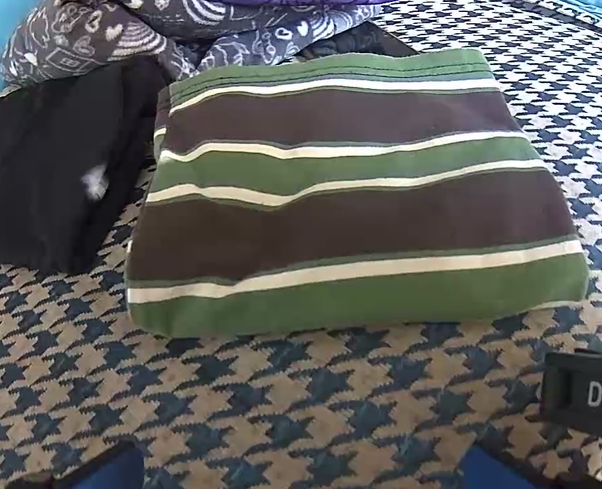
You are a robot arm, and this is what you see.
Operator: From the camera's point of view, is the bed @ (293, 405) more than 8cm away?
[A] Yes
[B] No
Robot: [A] Yes
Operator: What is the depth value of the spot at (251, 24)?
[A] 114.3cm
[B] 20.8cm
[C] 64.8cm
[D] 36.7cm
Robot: [D] 36.7cm
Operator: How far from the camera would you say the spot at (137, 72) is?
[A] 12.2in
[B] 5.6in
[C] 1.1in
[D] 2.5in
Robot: [A] 12.2in
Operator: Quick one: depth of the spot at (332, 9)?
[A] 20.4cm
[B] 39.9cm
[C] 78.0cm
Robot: [B] 39.9cm
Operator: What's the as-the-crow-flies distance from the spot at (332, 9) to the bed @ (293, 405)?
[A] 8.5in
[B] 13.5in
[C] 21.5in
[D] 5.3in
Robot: [B] 13.5in
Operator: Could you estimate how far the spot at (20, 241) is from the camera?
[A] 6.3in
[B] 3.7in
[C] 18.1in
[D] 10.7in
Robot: [D] 10.7in
